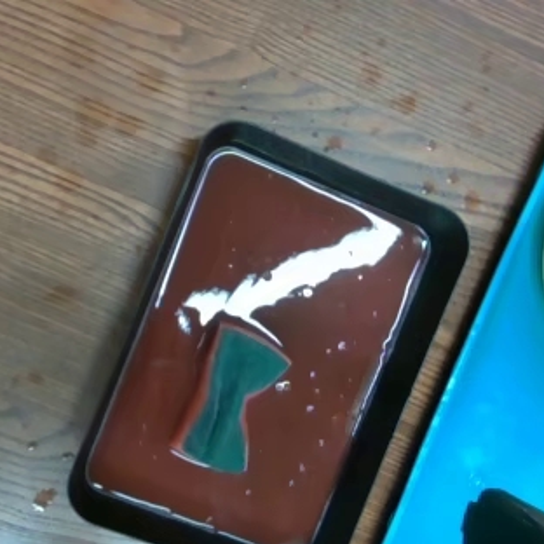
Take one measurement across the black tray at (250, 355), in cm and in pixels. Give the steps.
True size ≈ 19.3 cm
Opposite edges: (138, 310), (398, 416)
Size in pixels = √((398 − 138)² + (416 − 310)²) = 281 px
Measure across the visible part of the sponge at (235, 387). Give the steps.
True size ≈ 9.7 cm
Opposite edges: (205, 464), (257, 335)
Size in pixels = √((257 − 205)² + (464 − 335)²) = 139 px
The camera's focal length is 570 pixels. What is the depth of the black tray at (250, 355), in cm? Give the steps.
Depth = focal length × true size ÷ size in pixels = 570 × 19.3 ÷ 281 = 39.1 cm
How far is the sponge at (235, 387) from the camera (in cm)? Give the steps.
Depth = focal length × true size ÷ size in pixels = 570 × 9.7 ÷ 139 = 39.8 cm
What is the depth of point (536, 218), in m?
0.405
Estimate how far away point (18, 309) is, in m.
0.385
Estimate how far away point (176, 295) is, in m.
0.389
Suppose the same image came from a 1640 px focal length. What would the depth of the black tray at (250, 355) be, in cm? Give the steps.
Depth = focal length × true size ÷ size in pixels = 1640 × 19.3 ÷ 281 = 112.6 cm
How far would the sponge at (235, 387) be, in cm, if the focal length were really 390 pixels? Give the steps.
Depth = focal length × true size ÷ size in pixels = 390 × 9.7 ÷ 139 = 27.2 cm
